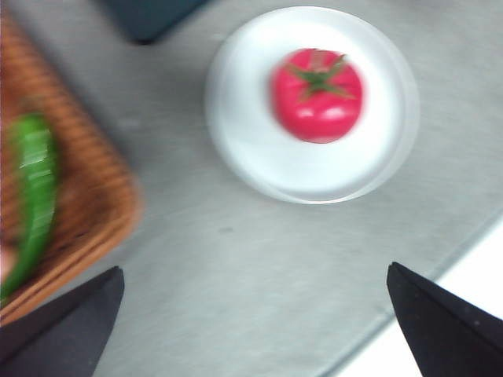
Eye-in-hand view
Could you tell me whether the tomato near [317, 92] would fit into a gap 18 centimeters wide?
[A] No [B] Yes
[B]

